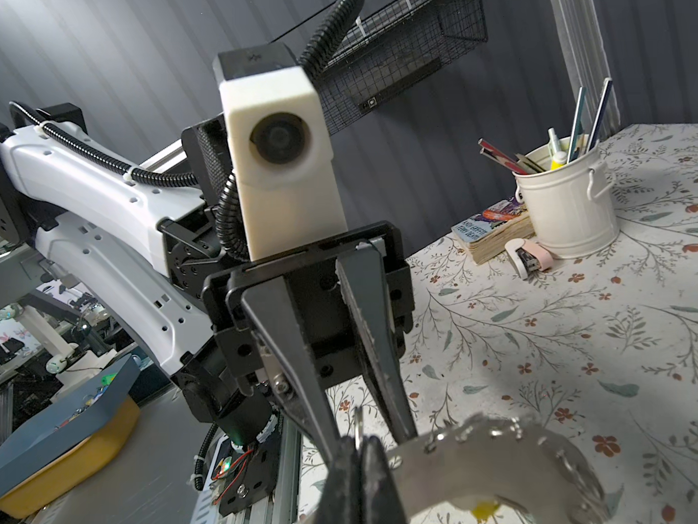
forward distance from the gripper tips along the gripper's pointing direction to the small pink stapler ... 0.330 m
the small pink stapler lateral side vs the fingertips ... right
